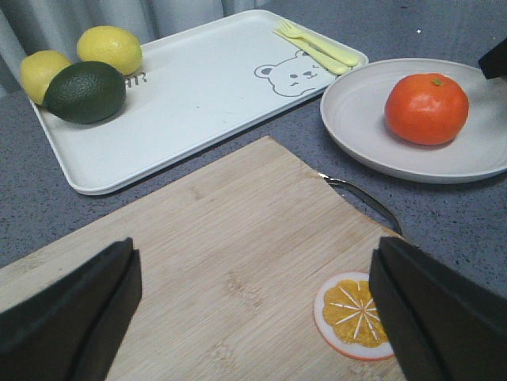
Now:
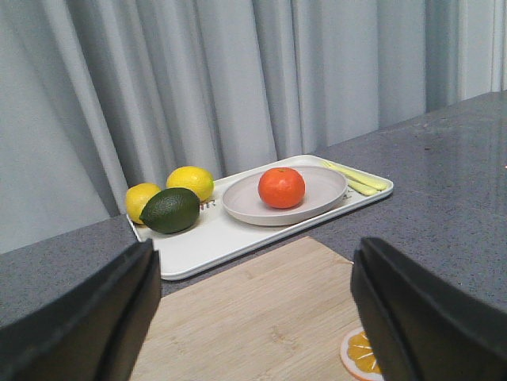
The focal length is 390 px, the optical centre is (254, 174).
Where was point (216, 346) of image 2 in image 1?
[158, 303]
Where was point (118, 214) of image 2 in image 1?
[17, 89]
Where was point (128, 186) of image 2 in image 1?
[24, 50]
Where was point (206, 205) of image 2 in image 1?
[134, 81]
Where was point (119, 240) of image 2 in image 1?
[21, 130]
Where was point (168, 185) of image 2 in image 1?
[79, 53]
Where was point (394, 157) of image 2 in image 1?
[367, 17]
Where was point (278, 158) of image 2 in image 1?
[224, 12]
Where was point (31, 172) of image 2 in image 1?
out of view
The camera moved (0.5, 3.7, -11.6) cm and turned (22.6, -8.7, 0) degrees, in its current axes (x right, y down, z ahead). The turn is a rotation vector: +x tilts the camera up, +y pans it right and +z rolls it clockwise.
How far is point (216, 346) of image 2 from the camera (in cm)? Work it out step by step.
Match in image 1: (158, 303)
Lens distortion: small
With the camera's turn undone = (158, 303) rotated by (-22.6, 8.7, 0) degrees = (204, 504)
Parallax in y = 504 - 346 = 158 px
Pixels from centre = 504 - 174 = 330 px
Depth = (focal length · move down - pixels from centre · move ahead) / parallax = (390 · 3.7 - 330 · (-11.6)) / 158 = (1443 - (-3828)) / 158 = 5271 / 158 = 33.4 cm
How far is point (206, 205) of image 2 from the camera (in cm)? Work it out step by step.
Match in image 1: (134, 81)
Lens distortion: small
With the camera's turn undone = (134, 81) rotated by (-22.6, 8.7, 0) degrees = (198, 238)
Parallax in y = 238 - 205 = 33 px
Pixels from centre = 238 - 174 = 64 px
Depth = (focal length · move down - pixels from centre · move ahead) / parallax = (390 · 3.7 - 64 · (-11.6)) / 33 = (1443 - (-742.4)) / 33 = 2185.4 / 33 = 66.2 cm
